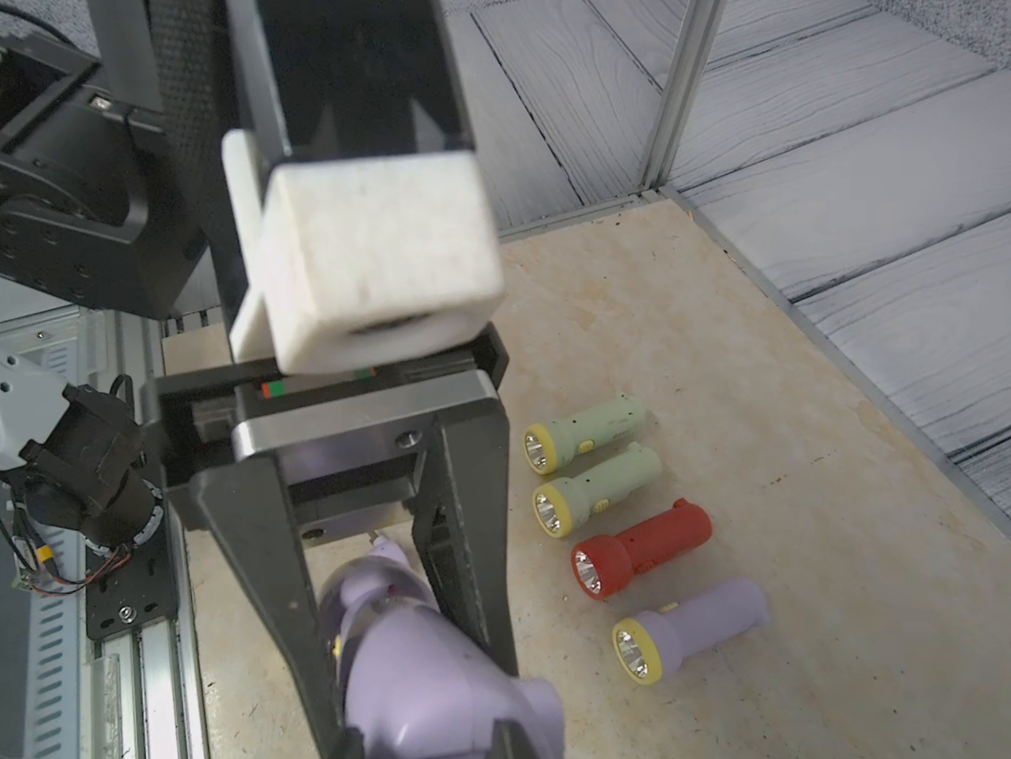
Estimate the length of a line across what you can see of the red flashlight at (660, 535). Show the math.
Actual size ~ 12.4 cm
Opposite edges: (578, 578), (705, 512)
Size in pixels = sqrt((705 - 578)**2 + (578 - 512)**2) = 143 px
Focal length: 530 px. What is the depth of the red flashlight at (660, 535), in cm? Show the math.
Depth = focal length * actual size / size in pixels = 530 * 12.4 / 143 = 46.0 cm
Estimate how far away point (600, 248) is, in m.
0.691
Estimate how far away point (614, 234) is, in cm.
70.6
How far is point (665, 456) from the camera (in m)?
0.525
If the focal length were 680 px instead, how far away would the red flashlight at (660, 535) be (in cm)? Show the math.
Depth = focal length * actual size / size in pixels = 680 * 12.4 / 143 = 59.0 cm
